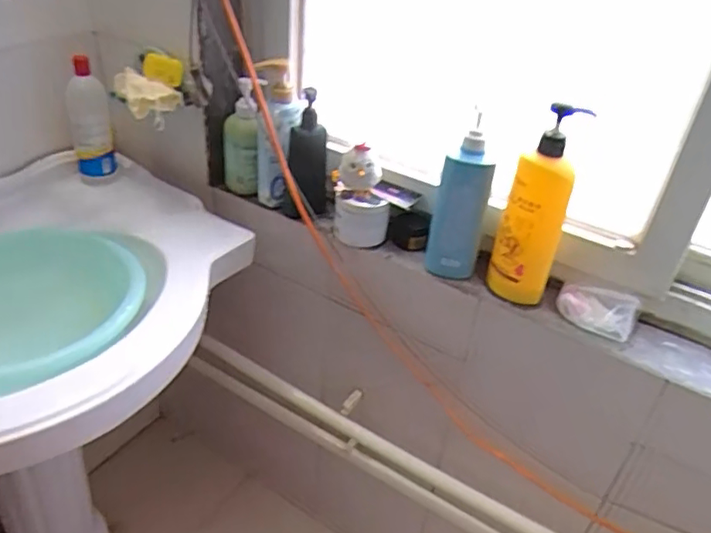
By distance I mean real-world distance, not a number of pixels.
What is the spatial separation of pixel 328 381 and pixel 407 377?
0.585ft

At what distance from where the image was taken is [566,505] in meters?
0.905

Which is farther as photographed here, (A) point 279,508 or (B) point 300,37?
(A) point 279,508

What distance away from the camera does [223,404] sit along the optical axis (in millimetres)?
1468

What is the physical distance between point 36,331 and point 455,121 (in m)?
0.921

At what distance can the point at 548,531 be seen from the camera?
36.97 inches

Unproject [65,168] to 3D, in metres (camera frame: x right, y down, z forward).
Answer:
(-0.499, -0.168, 1.041)

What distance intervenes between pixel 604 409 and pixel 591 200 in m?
0.280

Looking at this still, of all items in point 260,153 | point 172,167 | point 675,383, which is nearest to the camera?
point 675,383

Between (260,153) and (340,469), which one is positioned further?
(340,469)

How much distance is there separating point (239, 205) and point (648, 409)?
0.681 metres

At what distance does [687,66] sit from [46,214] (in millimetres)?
963

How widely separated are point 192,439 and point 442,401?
81.4cm

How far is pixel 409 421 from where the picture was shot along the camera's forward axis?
101.1 centimetres

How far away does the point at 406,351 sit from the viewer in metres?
0.952

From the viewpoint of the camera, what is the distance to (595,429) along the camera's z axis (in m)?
0.829

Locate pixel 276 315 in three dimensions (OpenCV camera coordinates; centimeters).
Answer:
(-14.3, 8.8, 109.1)

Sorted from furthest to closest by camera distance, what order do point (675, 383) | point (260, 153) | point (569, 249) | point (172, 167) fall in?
point (172, 167), point (260, 153), point (569, 249), point (675, 383)

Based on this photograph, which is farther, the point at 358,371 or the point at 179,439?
the point at 179,439

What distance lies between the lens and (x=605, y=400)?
80.8cm

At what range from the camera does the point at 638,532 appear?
0.862 metres

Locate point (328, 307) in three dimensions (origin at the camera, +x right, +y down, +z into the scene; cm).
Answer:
(-4.6, 7.0, 102.3)

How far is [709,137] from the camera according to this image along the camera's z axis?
676 millimetres
